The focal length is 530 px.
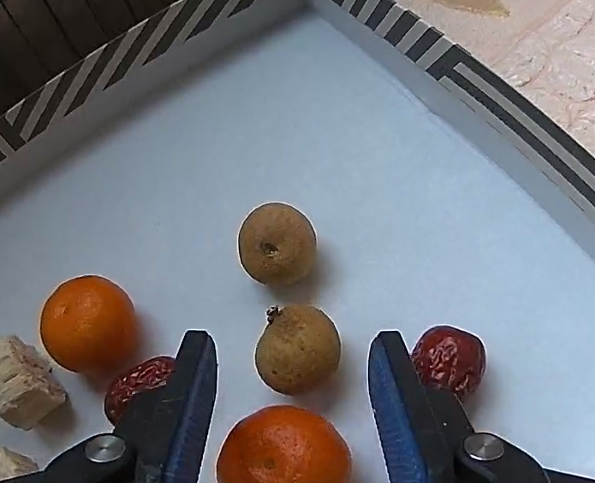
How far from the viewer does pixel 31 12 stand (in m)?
0.26

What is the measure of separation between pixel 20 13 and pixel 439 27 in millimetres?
230

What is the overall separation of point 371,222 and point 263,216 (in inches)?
1.53

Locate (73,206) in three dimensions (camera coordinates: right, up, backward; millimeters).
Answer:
(-92, 14, -202)

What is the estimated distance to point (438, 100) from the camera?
0.600 feet

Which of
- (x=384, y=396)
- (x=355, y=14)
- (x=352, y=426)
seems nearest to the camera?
(x=384, y=396)

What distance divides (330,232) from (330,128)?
1.76 inches

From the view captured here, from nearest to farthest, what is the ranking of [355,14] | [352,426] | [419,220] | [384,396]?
1. [384,396]
2. [352,426]
3. [419,220]
4. [355,14]

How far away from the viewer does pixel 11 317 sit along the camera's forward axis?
183 mm

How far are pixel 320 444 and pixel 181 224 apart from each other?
99mm

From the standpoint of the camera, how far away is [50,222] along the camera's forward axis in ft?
0.66

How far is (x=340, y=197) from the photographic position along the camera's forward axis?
18.0cm

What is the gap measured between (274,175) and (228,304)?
51mm

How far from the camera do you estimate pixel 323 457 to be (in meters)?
0.12

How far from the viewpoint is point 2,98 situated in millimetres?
282

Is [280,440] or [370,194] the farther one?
[370,194]

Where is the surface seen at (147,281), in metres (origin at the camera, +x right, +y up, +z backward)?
(-0.052, -0.014, -0.179)

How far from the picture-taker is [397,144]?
18.7cm

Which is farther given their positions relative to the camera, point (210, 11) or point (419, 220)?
point (210, 11)

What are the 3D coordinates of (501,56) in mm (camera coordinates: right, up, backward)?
(86, 77, -201)

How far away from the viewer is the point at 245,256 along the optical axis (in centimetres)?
15.7

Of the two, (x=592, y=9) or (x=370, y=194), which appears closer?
(x=370, y=194)

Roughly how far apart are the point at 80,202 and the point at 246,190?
0.234 feet
